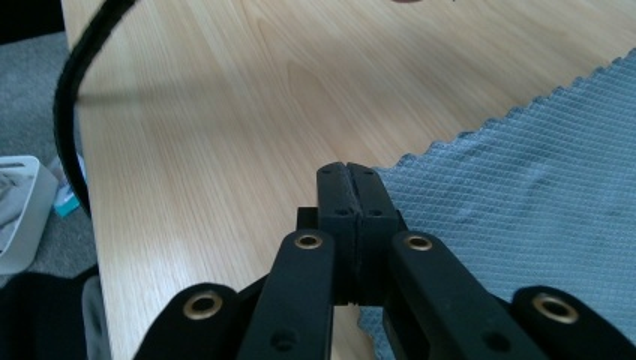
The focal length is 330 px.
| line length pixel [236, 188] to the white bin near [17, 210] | 102.0 cm |
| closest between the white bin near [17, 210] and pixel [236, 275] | pixel [236, 275] |
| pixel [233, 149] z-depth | 19.0 cm |
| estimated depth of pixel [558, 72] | 24.1 cm |
